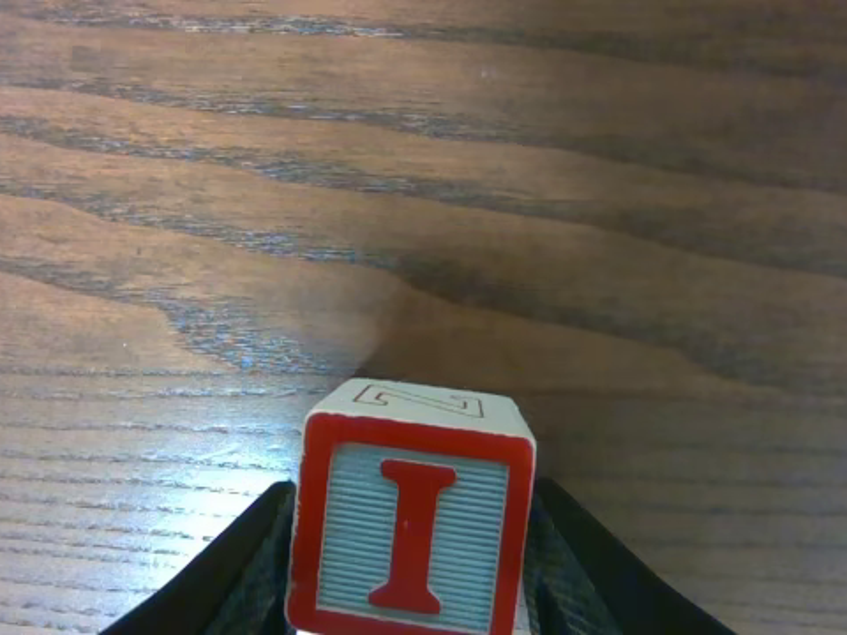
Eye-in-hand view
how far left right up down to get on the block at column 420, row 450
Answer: 0.2 centimetres to the right and 2.5 centimetres up
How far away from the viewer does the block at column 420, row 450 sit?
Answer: 7.3 centimetres
